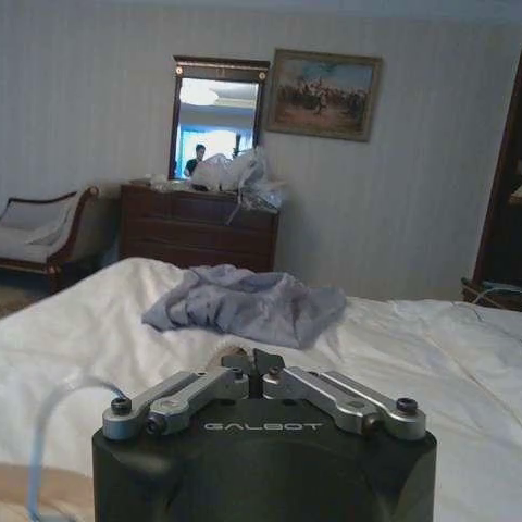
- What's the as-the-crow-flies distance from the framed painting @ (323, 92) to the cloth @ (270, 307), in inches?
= 106.4
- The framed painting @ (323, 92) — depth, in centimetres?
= 328.0
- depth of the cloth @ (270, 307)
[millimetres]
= 1078
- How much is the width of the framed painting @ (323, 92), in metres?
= 0.782
